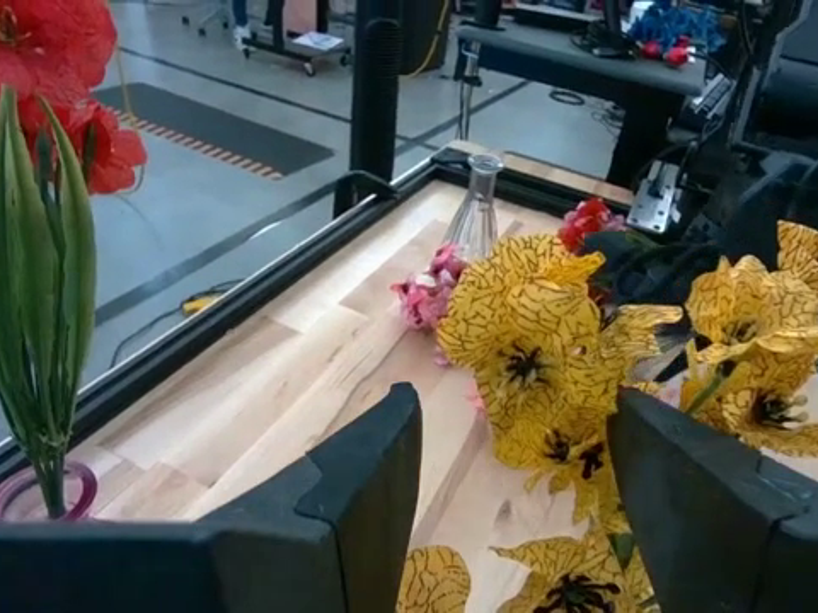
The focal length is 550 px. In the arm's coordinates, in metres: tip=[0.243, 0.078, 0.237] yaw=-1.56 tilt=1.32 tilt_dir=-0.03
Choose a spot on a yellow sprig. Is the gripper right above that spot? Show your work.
Yellow sprig: at (547, 324)
Where the gripper would land: (511, 429)
Offset right in the image ≈ 0.004 m
Offset up in the image ≈ 0.010 m
Image right, in the arm's axes = (cos(yaw), sin(yaw)) = (cos(-1.56), sin(-1.56)) = (0.011, -1.000)
Image up, in the arm's axes = (-sin(yaw), cos(yaw)) = (1.000, 0.011)
Move = offset right · image right + offset up · image up = 0.004 · (0.011, -1.000) + 0.010 · (1.000, 0.011) = (0.010, -0.004) m
Goal = tip + move = (0.243, 0.078) + (0.010, -0.004) = (0.253, 0.074) m
Length of the move = √(0.010² + (-0.004)²) = 0.011 m
Lined up (within 0.02 m)? 0.011 < 0.02, so yes
